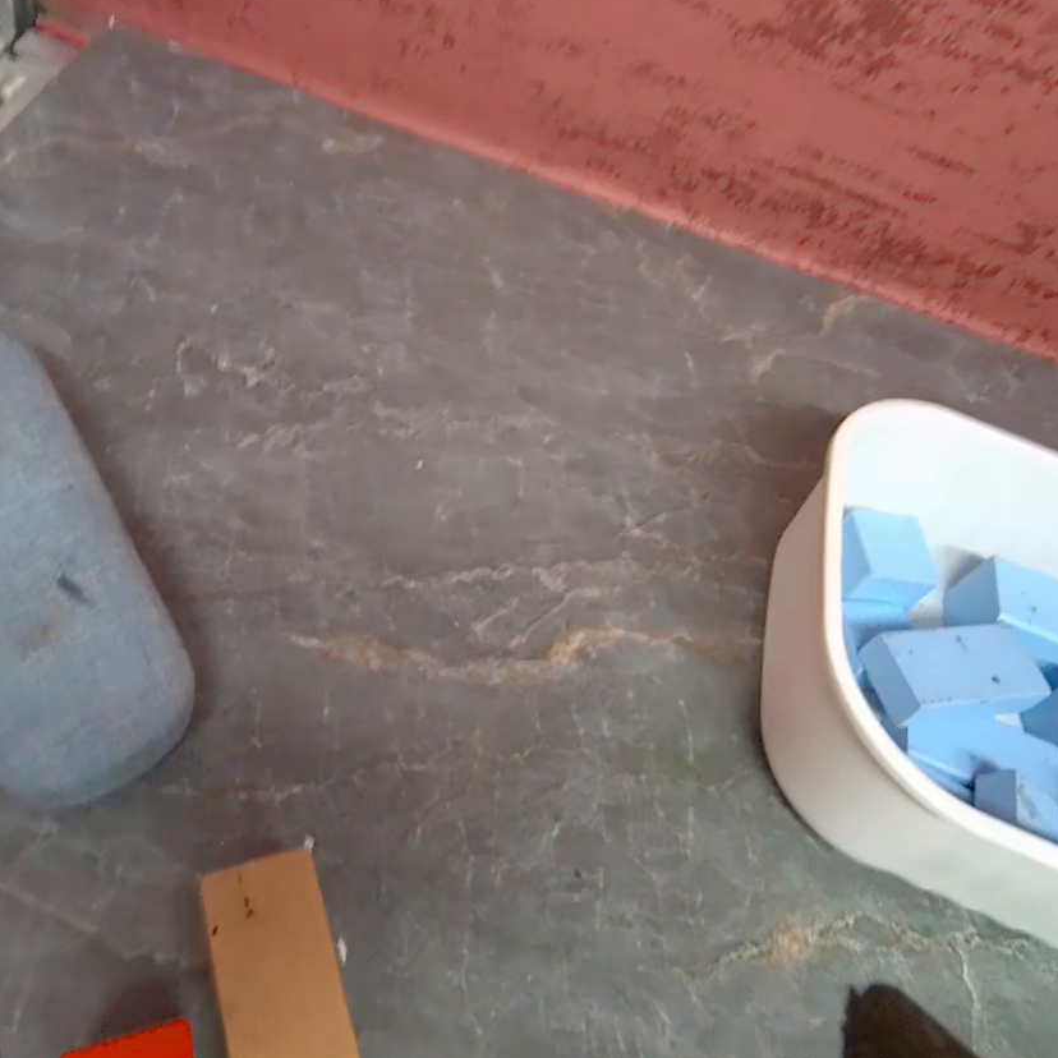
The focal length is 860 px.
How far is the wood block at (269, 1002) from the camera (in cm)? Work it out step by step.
Actual size ≈ 3.0 cm
Edges: (218, 1013), (342, 987)
Size in the image = √((342 − 218)² + (1013 − 987)²) = 127 px
Distance = focal length × actual size / size in the image = 860 × 3.0 / 127 = 20.3 cm
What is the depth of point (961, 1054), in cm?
8.1
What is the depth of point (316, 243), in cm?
40.9
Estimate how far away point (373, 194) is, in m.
0.437
